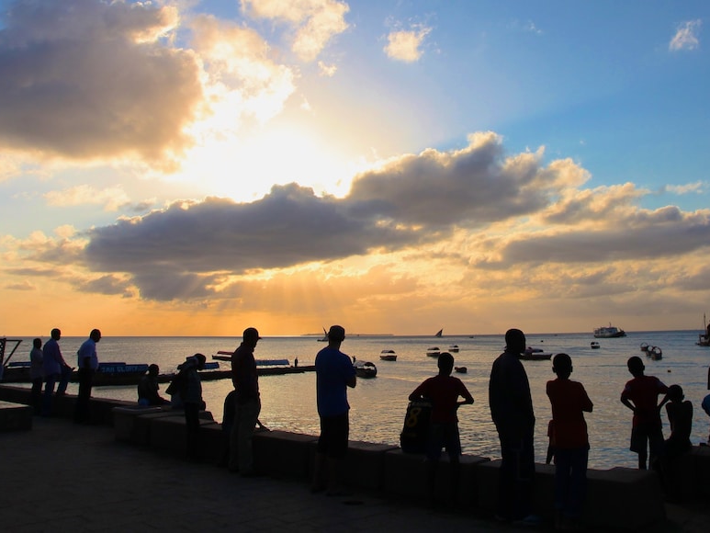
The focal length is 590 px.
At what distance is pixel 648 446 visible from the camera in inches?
296

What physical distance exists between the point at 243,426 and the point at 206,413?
4019mm

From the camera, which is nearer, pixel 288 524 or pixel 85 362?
pixel 288 524

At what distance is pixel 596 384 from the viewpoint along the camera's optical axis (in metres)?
59.1

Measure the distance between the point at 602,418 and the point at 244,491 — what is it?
3302cm

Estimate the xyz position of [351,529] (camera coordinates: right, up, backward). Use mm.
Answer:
(-40, -2449, -5513)

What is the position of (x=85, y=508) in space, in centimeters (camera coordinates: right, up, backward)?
(-284, -256, -610)

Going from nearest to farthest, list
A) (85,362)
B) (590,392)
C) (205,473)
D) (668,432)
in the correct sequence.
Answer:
(205,473) < (85,362) < (668,432) < (590,392)

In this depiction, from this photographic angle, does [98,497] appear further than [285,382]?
No

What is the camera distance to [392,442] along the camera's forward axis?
25.2 metres

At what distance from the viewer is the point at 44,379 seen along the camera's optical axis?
13.1 m

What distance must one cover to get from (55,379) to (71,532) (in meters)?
8.94

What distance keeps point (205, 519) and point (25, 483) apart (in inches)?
114

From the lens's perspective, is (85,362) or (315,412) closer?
(85,362)

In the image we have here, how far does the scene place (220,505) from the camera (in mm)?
6318

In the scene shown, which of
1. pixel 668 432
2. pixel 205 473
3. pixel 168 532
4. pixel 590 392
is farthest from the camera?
pixel 590 392

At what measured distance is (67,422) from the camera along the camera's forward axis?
12512 mm

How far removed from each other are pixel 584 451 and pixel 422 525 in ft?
5.44

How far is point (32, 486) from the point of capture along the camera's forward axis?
6970 mm

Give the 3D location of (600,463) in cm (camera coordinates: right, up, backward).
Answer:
(880, -711, -2188)

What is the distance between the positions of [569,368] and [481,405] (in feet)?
124

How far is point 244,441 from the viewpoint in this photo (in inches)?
311

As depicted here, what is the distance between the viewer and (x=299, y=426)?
31969 mm
